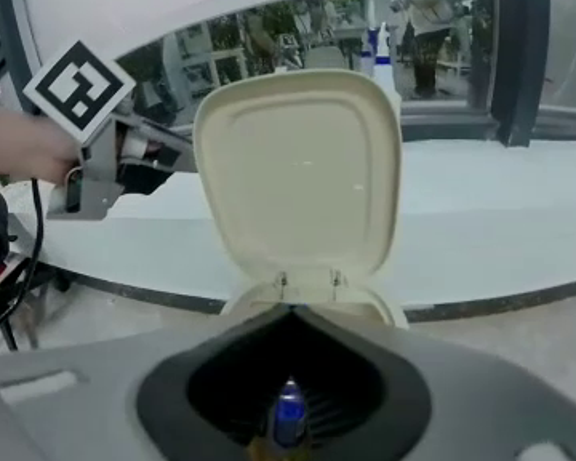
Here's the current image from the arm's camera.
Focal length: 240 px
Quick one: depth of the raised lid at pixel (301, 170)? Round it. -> The distance from the camera to the raised lid at pixel (301, 170) is 0.22m.
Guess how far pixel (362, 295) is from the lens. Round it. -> The distance from the camera to pixel (362, 295) is 0.28m.
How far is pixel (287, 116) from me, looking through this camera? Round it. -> The range from the camera to pixel (287, 116) is 0.19m.
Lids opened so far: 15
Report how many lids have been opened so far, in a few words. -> 15 lids
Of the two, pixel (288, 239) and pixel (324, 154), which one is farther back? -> For pixel (288, 239) versus pixel (324, 154), the deeper object is pixel (288, 239).
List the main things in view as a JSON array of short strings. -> ["cream lid", "square marker tag", "gripper", "white table", "window", "plants", "person's arm", "black cable"]
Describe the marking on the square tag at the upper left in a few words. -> Black and white blocky marker pattern
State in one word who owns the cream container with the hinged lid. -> Unknown
